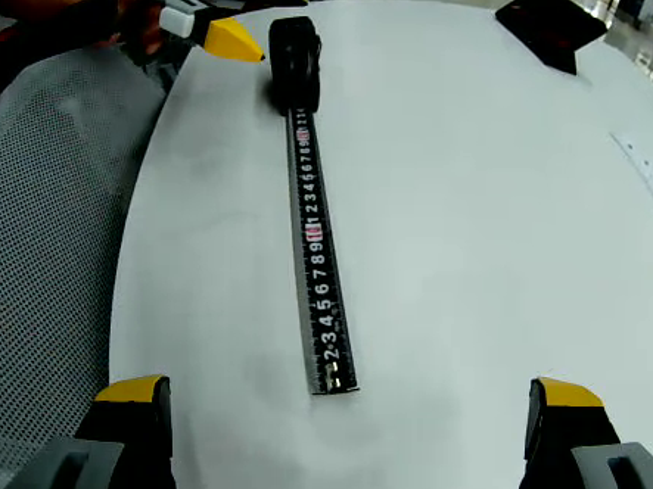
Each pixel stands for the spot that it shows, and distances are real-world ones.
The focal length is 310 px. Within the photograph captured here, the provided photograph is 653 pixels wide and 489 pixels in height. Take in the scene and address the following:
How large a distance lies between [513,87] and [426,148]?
0.591 feet

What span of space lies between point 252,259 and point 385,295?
0.091m

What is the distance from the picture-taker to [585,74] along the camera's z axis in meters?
0.327

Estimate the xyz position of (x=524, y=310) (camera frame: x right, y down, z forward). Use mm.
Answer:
(132, 47, 177)

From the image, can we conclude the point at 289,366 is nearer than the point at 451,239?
Yes

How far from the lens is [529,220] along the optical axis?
0.209 metres

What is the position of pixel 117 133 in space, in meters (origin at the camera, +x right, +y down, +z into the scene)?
(-0.237, -0.118, 0.275)

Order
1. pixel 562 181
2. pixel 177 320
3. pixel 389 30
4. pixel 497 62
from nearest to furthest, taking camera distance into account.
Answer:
pixel 177 320 < pixel 562 181 < pixel 497 62 < pixel 389 30

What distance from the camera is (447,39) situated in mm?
357

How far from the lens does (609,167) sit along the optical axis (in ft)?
0.761

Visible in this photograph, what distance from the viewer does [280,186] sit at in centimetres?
24.0

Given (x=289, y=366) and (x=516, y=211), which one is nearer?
(x=289, y=366)

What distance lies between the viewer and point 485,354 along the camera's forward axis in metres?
0.168

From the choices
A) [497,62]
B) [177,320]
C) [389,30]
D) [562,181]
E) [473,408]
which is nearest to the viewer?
[473,408]

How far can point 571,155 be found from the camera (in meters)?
0.240

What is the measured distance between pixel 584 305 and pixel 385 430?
0.171 metres

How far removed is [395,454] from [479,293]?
0.115m

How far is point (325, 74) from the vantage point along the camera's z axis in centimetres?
31.8

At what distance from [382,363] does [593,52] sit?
74.8cm

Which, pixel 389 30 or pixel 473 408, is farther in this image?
pixel 389 30

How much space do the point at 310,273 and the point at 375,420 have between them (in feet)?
0.317

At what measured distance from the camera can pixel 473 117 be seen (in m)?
0.269

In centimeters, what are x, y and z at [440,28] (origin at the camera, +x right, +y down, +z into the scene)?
(17.0, -33.4, 37.5)
